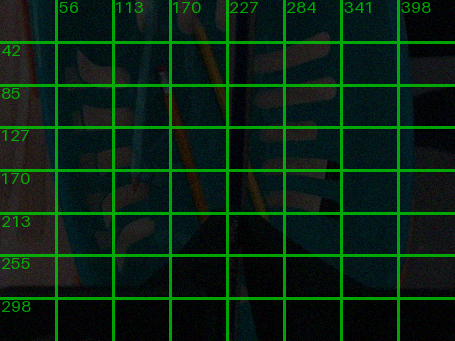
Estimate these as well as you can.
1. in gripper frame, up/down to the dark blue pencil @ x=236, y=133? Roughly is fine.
3 cm up.
